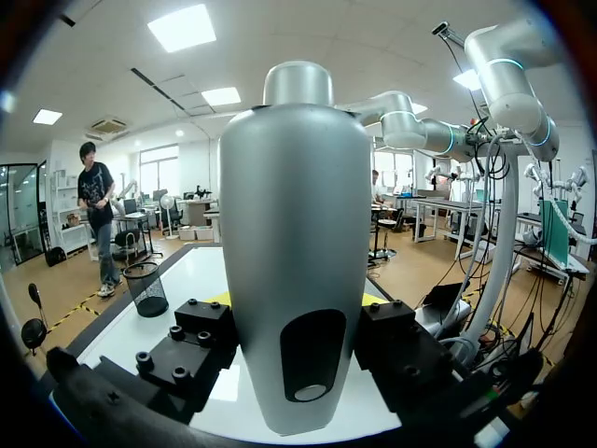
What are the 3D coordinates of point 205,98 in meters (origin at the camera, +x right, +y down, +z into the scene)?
(-1.581, -2.057, 2.672)

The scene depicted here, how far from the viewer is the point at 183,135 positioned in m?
4.277

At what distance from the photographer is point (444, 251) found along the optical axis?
245.1 cm

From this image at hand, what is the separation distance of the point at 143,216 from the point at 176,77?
1.959 meters

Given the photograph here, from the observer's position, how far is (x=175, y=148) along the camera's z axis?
15.666ft

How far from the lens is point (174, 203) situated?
3.949 m

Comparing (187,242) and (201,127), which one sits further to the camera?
(201,127)

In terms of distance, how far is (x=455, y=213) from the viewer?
2.870 m

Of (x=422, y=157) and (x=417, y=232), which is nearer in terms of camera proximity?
(x=417, y=232)

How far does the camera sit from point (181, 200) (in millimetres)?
4747

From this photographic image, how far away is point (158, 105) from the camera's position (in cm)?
242.5

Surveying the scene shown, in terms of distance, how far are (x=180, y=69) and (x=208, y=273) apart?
2651 mm

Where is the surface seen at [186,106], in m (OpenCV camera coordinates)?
(-2.082, -2.077, 2.825)

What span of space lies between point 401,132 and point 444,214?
5691mm

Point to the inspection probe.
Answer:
[294,253]

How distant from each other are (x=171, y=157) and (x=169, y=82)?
351.9 centimetres

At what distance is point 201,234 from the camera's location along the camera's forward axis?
142.52 inches
